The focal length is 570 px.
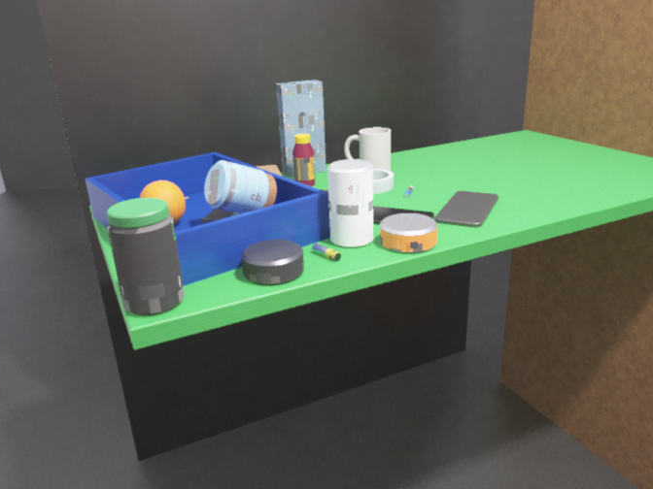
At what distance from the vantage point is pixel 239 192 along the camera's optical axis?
0.875 m

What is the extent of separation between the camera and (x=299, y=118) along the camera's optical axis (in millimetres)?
1194

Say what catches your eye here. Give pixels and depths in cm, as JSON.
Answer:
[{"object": "can", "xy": [351, 203], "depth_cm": 82.6}, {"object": "jar", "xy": [145, 255], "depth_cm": 65.7}]

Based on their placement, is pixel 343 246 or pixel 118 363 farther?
pixel 118 363

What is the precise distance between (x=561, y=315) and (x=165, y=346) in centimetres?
107.9

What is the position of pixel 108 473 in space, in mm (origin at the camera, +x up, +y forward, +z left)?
(-637, 1561, 605)

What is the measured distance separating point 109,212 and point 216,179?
25.4cm

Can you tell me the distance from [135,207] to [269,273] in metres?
0.188

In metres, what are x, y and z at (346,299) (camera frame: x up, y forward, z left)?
(-0.167, 1.736, -0.061)

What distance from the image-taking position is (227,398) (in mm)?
1665

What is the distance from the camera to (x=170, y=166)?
109.2 cm

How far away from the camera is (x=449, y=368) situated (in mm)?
1956

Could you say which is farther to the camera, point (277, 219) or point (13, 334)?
point (13, 334)

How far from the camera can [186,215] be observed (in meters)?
1.018

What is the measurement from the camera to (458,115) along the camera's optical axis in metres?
1.692

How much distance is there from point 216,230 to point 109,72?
0.672 metres

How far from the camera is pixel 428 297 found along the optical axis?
1.884m

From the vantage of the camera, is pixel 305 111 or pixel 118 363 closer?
pixel 305 111
